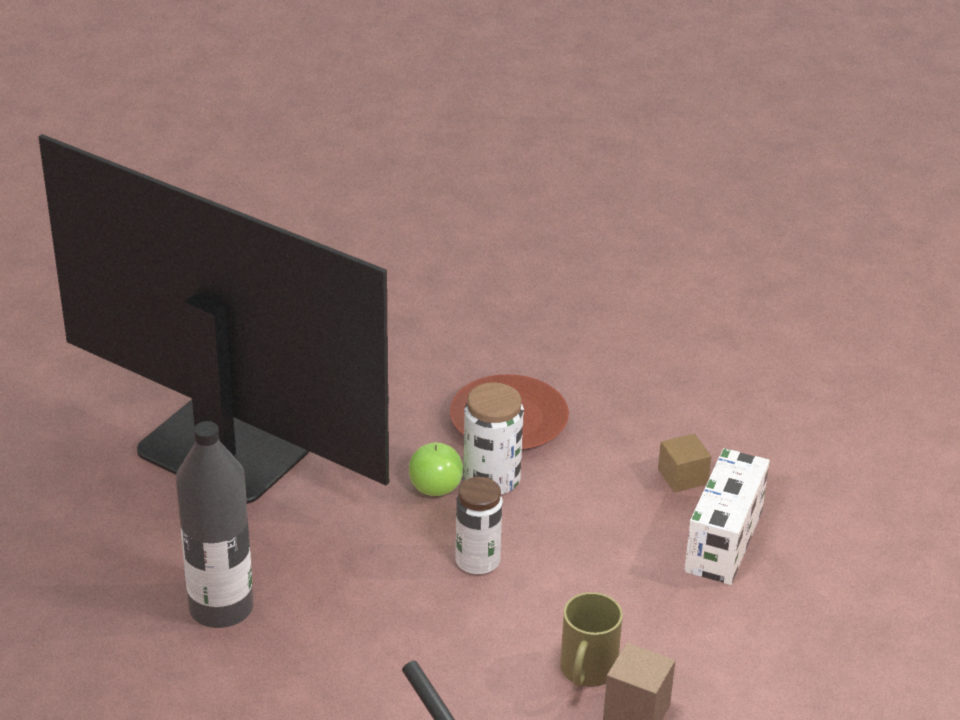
Please report the distance between the lens and the jar near (493,435). In feet, please.
Around 9.0 feet.

depth from camera for the monitor near (222,319)
In feet, please.
8.9 feet or so.

From this vantage point, how far off is the spot at (759,513)? In feet, please.
Depth: 9.1 feet.

Give me the depth of the spot at (457,460). In feet, please.
9.2 feet.

Which of the box near (638,685) and the spot at (920,155) is at the front, depth-wise?
Closer: the box near (638,685)

How far from the bottle near (214,532) is the spot at (920,155)? In feet, please.
It's about 5.6 feet.

Of the spot at (541,74) and the spot at (482,481), which is a longer way from the camera?
Farther: the spot at (541,74)

